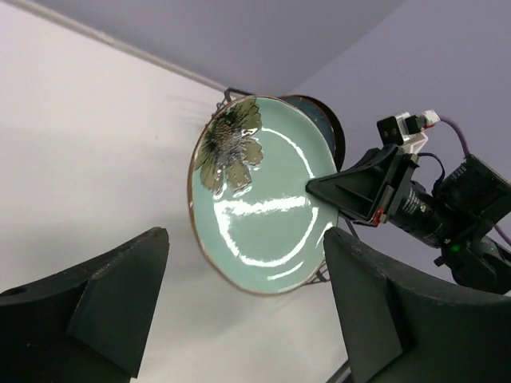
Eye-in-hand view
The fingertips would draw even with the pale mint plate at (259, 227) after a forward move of 8.5 cm.
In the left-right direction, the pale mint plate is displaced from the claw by 0.8 cm to the right.
